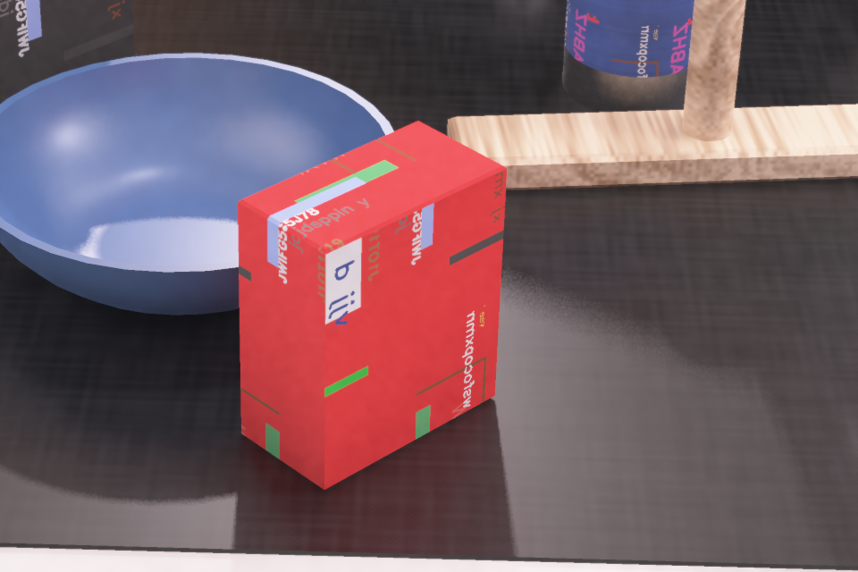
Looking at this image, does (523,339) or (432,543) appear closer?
(432,543)

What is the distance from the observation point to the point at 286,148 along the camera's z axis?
2.448ft

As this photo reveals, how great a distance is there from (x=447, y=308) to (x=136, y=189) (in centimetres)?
14.9

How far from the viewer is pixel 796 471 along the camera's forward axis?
2.102ft

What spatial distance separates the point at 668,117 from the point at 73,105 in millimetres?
186

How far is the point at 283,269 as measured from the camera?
60.4 cm

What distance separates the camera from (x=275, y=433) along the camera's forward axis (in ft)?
2.081

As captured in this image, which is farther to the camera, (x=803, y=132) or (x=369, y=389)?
(x=803, y=132)

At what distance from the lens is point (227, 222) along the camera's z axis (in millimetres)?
729

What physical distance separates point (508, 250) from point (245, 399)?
121mm

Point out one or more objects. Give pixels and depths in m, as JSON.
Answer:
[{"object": "box", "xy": [369, 300], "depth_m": 0.608}]

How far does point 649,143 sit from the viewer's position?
2.495 ft

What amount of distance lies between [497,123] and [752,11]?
14.3 centimetres

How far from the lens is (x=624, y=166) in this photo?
755 millimetres

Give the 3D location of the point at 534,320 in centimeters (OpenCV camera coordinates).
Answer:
(3.0, 1.0, 69.7)

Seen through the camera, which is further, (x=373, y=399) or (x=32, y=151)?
(x=32, y=151)

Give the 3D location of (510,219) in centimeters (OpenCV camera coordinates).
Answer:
(2.5, -2.0, 74.3)

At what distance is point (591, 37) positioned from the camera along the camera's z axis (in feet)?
2.591
